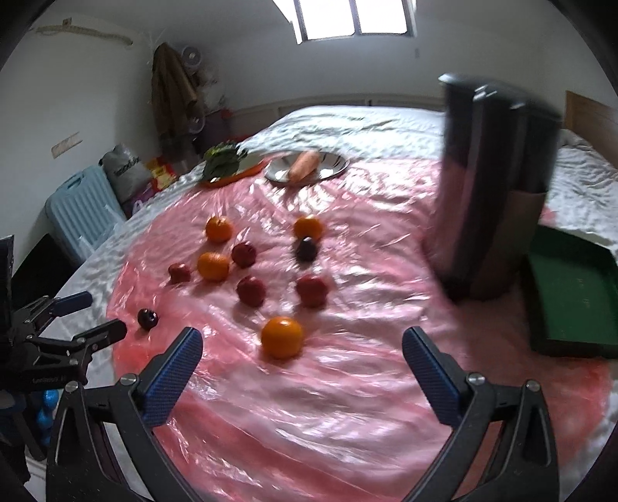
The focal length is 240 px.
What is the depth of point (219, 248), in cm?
35.6
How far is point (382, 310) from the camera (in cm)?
22.1
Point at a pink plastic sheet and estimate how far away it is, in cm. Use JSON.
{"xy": [338, 422], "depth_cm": 14.1}
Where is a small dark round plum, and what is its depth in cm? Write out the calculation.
Pixel: (243, 253)
Opposite edges: (235, 245), (253, 264)
Size in pixels = √((253 - 235)² + (264 - 245)²) = 26 px
True size ≈ 3.5 cm
Distance = focal length · true size / size in pixels = 240 · 3.5 / 26 = 32.3 cm
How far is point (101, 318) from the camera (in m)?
0.261
